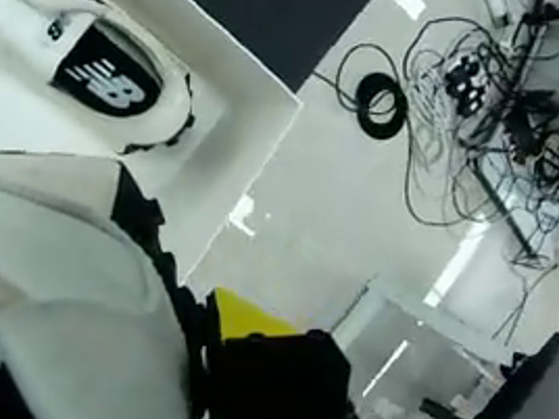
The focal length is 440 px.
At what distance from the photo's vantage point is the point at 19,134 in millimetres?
315

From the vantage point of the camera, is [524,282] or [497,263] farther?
[524,282]

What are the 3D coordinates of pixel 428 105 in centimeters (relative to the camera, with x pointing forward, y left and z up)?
(140.7, -51.7, 32.8)

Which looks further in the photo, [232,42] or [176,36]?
[176,36]

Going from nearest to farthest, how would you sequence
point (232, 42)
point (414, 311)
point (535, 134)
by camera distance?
point (232, 42)
point (414, 311)
point (535, 134)

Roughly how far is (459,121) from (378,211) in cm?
45.0

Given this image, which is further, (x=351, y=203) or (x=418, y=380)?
(x=418, y=380)

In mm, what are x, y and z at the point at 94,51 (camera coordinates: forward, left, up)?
(292, 136, 118)

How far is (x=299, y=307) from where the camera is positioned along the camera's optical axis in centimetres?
138.6

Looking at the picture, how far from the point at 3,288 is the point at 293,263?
1286 millimetres

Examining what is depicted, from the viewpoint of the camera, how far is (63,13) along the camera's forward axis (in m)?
0.23

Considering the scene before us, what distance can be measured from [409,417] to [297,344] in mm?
1930

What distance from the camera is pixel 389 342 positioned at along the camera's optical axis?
1544mm

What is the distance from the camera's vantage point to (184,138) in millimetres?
370

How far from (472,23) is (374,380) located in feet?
4.46

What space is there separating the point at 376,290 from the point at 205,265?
0.58m

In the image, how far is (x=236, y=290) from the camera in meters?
1.29

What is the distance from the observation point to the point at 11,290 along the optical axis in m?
0.07

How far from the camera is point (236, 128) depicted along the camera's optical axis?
0.34 meters

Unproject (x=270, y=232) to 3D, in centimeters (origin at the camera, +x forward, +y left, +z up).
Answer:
(128.8, 2.6, -6.7)

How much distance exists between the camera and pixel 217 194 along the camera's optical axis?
0.27 m

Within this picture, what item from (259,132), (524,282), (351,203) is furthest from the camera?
(524,282)

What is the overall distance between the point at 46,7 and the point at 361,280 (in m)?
1.35
